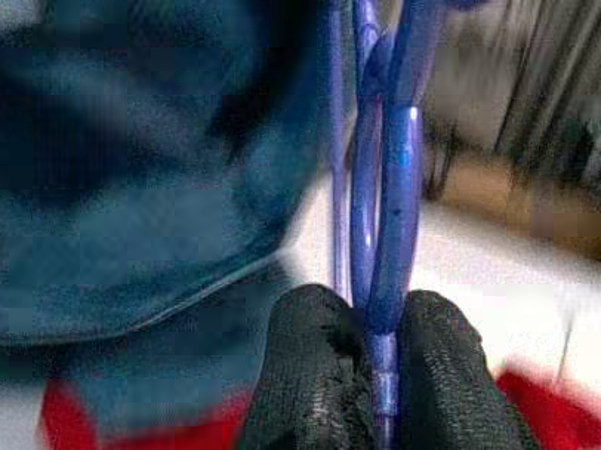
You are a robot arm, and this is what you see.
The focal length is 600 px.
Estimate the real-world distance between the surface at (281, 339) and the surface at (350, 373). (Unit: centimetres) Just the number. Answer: 1.1
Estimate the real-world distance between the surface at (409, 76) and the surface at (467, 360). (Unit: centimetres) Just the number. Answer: 3.6
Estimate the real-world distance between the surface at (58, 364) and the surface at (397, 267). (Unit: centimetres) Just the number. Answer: 27.8
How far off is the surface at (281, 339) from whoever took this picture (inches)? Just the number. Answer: 3.0
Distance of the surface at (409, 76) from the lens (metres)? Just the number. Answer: 0.074
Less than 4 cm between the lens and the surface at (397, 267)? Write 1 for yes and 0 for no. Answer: 0
